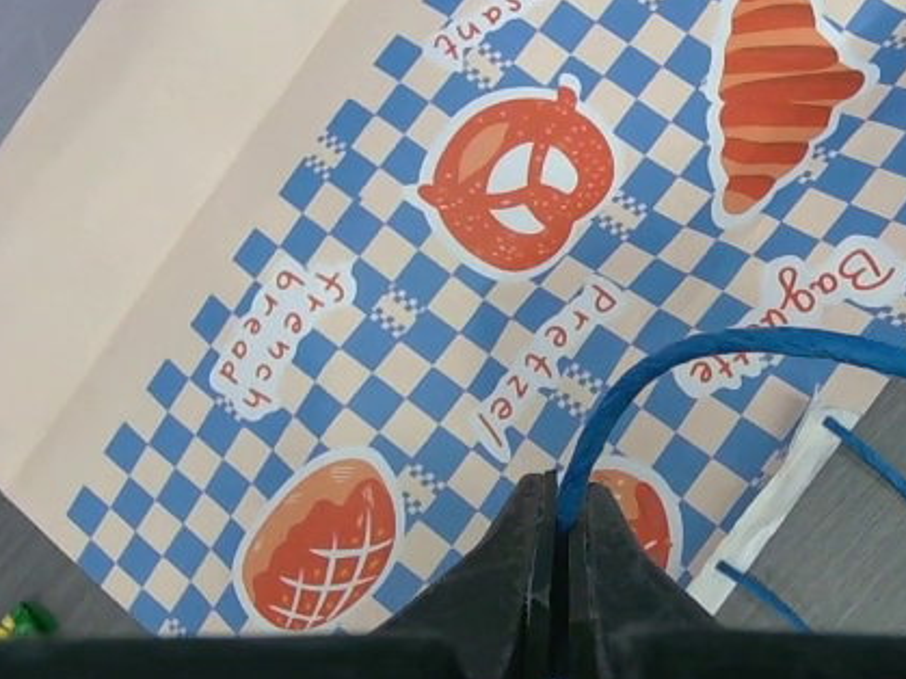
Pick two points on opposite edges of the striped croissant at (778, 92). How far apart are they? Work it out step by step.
Real size ≈ 3.3 cm
Endpoints: (721, 83), (843, 102)
Size in pixels = sqrt((843 - 721)^2 + (102 - 83)^2) = 123 px
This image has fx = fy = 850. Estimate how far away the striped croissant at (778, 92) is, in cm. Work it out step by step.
Depth = focal length * real size / size in pixels = 850 * 3.3 / 123 = 22.8 cm
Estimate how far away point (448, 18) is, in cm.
25.3
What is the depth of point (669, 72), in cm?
23.6
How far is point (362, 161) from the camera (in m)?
0.25
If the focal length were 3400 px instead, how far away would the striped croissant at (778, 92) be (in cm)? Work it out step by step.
Depth = focal length * real size / size in pixels = 3400 * 3.3 / 123 = 91.2 cm
